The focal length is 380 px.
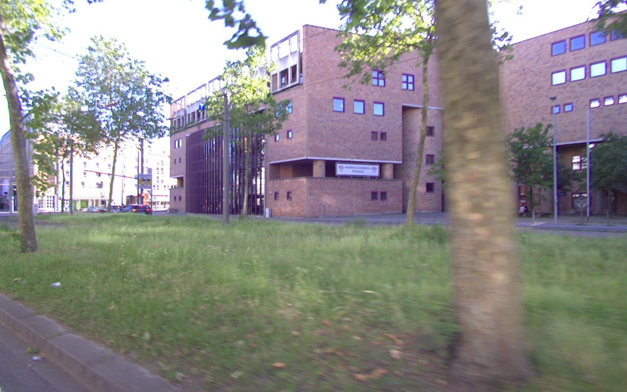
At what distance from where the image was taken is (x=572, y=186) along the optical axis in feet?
132

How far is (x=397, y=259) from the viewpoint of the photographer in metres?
8.92

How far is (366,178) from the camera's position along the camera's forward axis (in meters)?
48.3

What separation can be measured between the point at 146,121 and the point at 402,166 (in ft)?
96.9

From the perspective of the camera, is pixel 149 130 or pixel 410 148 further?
pixel 410 148

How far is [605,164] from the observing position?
106 feet

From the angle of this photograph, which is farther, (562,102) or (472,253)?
(562,102)

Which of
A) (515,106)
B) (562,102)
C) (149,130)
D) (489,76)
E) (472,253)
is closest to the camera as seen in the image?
(489,76)

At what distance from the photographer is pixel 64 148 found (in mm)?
36766

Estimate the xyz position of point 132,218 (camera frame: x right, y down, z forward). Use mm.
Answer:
(-13547, 1642, 27691)

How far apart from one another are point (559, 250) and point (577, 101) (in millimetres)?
43178

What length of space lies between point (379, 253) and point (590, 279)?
4377mm

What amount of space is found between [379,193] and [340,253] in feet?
111

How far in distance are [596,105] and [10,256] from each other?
51.4 metres

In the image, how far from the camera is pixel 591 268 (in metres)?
7.54

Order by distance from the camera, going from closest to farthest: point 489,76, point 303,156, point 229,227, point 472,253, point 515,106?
1. point 489,76
2. point 472,253
3. point 229,227
4. point 303,156
5. point 515,106

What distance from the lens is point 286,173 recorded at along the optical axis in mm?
45621

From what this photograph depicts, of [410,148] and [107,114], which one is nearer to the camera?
[107,114]

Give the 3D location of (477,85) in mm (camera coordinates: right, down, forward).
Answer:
(1036, -678, 2475)

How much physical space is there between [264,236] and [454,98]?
12718mm

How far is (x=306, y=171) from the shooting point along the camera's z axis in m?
47.2

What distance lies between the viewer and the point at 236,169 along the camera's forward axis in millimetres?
47516

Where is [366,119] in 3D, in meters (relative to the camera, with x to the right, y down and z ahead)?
(5.86, -8.29, 42.83)
